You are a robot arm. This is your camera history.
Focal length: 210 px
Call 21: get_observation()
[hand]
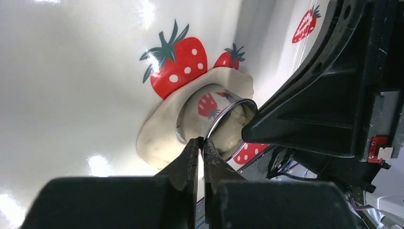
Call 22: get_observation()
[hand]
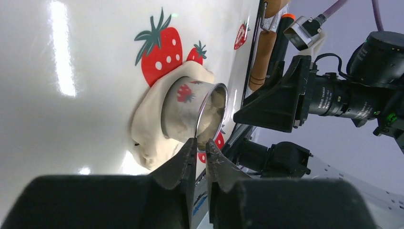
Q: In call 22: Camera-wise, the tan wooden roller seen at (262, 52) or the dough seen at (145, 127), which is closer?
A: The dough
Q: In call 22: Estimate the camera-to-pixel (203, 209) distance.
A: 369 mm
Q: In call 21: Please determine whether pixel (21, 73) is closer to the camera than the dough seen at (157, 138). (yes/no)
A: Yes
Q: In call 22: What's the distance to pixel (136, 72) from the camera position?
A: 127 mm
